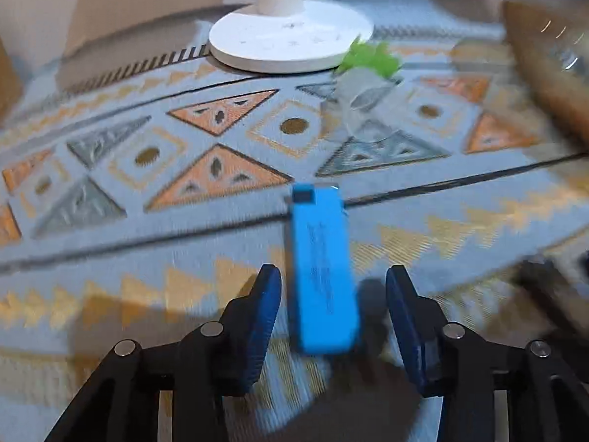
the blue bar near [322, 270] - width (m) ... 0.023
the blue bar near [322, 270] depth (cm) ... 11.9
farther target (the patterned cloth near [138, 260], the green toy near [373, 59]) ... green toy
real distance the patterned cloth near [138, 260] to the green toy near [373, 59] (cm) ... 21.1
